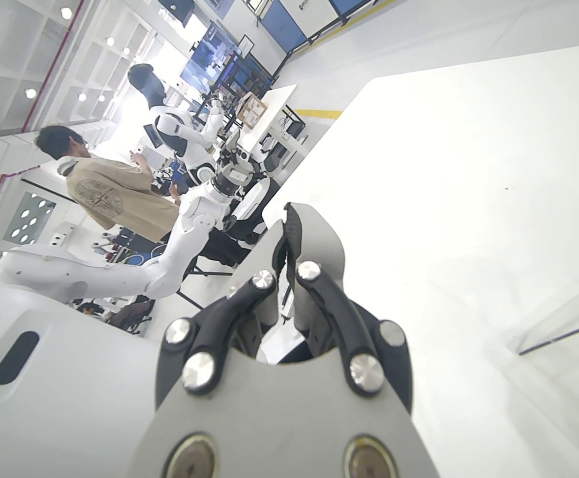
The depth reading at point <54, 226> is 14 feet.
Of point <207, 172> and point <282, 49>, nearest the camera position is point <207, 172>.
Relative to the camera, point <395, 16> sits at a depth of 6 feet.
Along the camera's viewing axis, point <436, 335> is 1 foot out.
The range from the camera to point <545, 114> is 1 foot.
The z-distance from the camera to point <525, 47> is 3 feet.
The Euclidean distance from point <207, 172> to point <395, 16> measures 7 feet.
